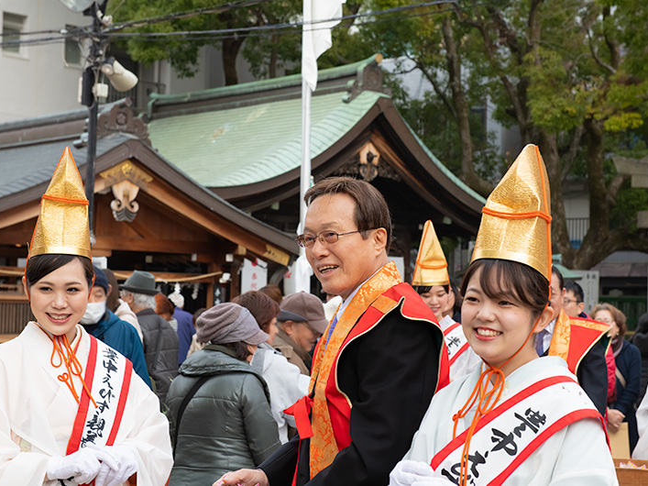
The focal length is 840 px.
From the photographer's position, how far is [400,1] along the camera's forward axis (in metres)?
15.3

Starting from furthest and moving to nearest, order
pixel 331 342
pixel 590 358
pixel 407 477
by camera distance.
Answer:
pixel 590 358 → pixel 331 342 → pixel 407 477

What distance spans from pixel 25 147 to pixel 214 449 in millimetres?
10797

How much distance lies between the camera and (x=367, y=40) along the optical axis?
19945mm

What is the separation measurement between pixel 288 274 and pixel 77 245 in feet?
29.3

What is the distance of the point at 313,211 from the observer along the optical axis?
9.43 ft

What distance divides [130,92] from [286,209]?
10965mm

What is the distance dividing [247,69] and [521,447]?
21824 mm

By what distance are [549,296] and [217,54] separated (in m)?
21.5

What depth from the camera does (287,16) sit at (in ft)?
62.7

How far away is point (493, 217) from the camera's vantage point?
2.46 meters

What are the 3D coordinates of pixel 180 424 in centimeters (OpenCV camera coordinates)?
(-70, 88, 407)

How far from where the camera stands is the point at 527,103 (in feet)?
53.6

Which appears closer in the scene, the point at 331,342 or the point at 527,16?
the point at 331,342

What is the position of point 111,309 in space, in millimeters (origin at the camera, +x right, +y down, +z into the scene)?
(-1476, 461, 5844)

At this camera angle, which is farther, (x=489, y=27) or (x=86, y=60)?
(x=489, y=27)

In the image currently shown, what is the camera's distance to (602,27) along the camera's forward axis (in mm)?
16284

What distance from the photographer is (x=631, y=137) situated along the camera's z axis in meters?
25.6

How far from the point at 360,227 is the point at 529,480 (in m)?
1.00

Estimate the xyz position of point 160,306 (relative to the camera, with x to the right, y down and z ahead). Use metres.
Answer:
(-1.62, 0.63, 8.37)

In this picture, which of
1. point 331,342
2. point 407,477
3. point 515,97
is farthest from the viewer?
point 515,97

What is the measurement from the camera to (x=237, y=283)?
11534 mm

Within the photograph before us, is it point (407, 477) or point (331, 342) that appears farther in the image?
point (331, 342)
